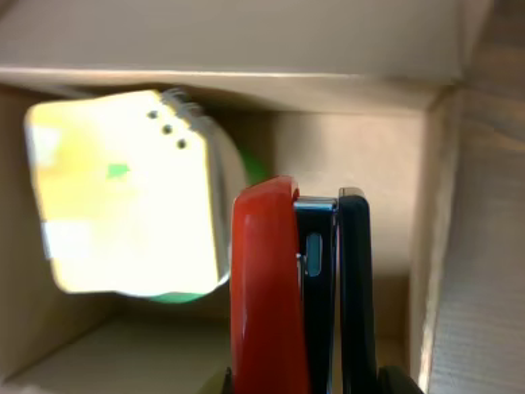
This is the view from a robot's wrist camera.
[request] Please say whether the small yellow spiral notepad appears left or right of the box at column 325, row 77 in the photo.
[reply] left
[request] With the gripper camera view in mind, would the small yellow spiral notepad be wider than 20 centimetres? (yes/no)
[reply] no
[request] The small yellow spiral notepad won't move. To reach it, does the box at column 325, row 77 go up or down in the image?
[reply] down
